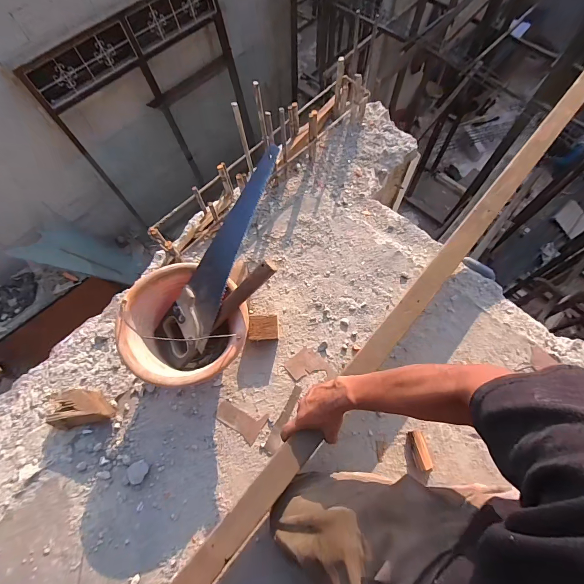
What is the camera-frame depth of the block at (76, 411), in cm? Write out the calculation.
Edge pixels: (45, 421), (114, 406)
True size across the view ≈ 15.7 cm
Size in the image = √((114 - 45)² + (421 - 406)²) = 71 px
Focal length ≈ 320 px
Depth = focal length × true size / size in the image = 320 × 15.7 / 71 = 70.8 cm
